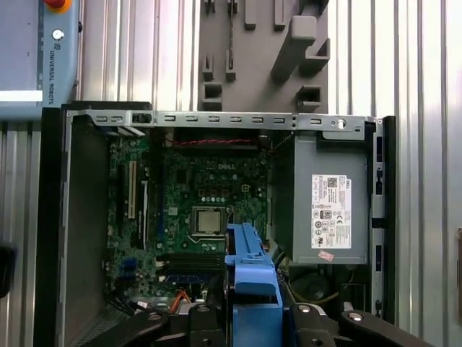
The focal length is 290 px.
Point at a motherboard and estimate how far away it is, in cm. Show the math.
Pixel: (195, 210)
Endpoints: (108, 215), (266, 221)
Size in pixels = √((266 - 108)² + (221 - 215)²) = 158 px
Physical size ≈ 24.2 cm
Distance = focal length × physical size / size in pixels = 290 × 24.2 / 158 = 44.4 cm
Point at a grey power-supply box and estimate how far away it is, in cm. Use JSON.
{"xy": [328, 210], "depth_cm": 30.1}
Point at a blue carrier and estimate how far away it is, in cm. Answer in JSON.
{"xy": [252, 271], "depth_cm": 13.2}
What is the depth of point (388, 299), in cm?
28.5
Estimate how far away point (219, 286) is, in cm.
13.9
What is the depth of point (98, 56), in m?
0.456
